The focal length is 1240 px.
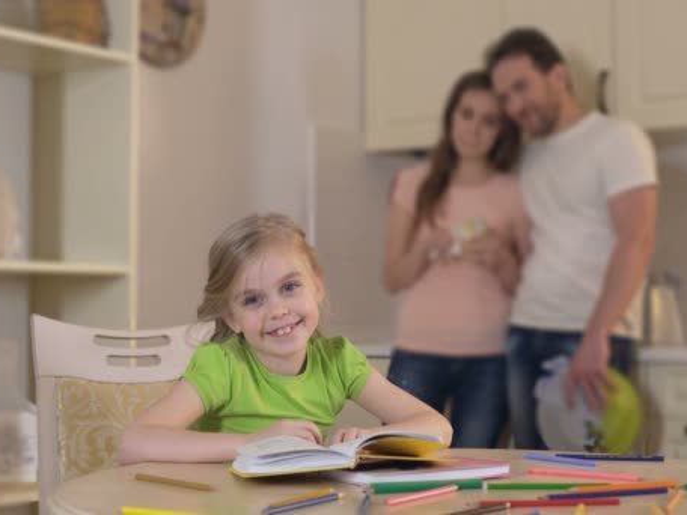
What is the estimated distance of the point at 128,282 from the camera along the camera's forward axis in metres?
3.27

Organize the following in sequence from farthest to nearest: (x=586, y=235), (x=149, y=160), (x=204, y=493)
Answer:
(x=149, y=160) → (x=586, y=235) → (x=204, y=493)

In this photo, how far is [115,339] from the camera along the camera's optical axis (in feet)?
6.81

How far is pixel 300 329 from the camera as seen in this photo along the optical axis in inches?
67.8

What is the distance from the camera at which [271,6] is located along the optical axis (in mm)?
4363

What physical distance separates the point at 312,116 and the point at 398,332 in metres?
1.06

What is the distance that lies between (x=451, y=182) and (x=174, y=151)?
1048 millimetres

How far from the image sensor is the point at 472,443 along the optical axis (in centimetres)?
327

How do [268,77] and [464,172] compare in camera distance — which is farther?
[268,77]

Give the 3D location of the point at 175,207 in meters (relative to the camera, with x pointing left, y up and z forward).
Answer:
(0.55, 0.16, 4.04)

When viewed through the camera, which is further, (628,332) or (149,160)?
(149,160)

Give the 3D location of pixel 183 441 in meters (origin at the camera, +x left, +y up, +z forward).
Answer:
(0.20, -0.23, 1.55)

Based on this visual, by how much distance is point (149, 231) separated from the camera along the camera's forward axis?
3.93m

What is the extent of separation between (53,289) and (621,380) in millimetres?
1552

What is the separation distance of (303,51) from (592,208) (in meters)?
1.46

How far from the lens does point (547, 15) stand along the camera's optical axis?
12.6 ft

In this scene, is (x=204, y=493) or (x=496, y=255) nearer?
(x=204, y=493)

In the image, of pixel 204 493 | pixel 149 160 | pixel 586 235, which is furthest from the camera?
pixel 149 160

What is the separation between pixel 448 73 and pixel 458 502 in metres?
2.94

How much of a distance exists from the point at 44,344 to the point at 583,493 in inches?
36.8

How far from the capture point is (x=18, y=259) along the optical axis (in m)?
3.45

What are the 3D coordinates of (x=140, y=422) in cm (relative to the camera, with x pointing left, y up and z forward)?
(26, -21, 161)

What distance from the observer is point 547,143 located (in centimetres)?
336
